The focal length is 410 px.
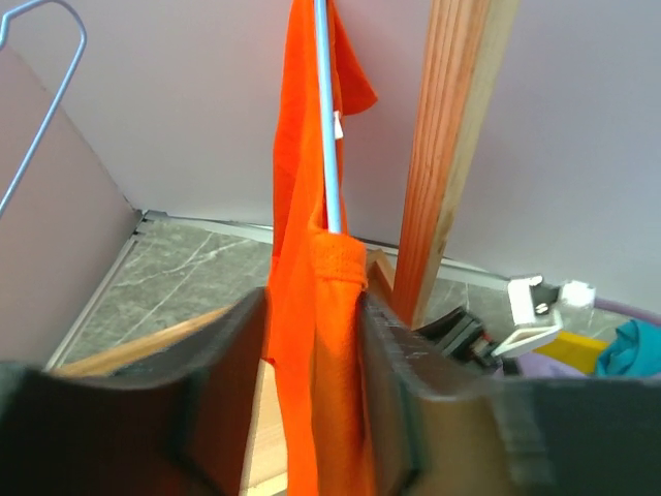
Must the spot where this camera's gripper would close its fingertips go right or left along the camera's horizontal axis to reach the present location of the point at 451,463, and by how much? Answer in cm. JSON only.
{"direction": "right", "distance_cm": 2.1}

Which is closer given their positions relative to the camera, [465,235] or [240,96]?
[240,96]

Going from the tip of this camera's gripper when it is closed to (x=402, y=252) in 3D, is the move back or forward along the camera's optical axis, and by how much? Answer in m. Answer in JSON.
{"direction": "forward", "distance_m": 0.247}

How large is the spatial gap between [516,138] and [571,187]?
89mm

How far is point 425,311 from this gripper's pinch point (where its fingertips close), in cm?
31.0

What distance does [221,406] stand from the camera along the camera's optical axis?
88 mm

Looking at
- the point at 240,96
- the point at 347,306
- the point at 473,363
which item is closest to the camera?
the point at 347,306

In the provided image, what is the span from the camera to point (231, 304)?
606 mm

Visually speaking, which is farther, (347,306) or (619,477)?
(347,306)

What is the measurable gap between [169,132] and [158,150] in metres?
0.048

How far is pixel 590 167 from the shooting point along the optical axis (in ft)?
1.352

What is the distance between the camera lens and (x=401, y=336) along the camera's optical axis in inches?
3.90

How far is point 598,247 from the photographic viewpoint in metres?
0.494

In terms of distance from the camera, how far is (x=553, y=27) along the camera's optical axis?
12.70 inches

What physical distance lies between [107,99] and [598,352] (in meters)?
0.691

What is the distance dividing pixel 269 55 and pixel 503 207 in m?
0.325

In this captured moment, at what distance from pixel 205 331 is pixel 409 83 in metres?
0.386

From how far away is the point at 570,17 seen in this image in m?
0.313

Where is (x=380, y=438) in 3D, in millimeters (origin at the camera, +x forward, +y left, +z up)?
(86, -11, -40)

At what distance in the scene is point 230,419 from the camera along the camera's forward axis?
0.097 metres

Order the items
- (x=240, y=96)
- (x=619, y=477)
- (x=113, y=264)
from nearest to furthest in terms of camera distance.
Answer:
(x=619, y=477) → (x=240, y=96) → (x=113, y=264)

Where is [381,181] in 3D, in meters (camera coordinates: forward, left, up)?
(0.544, -0.070, 0.093)

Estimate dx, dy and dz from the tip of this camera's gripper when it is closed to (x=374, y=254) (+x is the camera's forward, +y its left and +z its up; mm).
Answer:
(430, -71, 12)

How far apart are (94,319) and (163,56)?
399 millimetres

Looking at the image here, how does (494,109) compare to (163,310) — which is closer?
(494,109)

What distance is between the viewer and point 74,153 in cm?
59.4

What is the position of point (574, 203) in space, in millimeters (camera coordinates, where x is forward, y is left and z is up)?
(453, -278, 54)
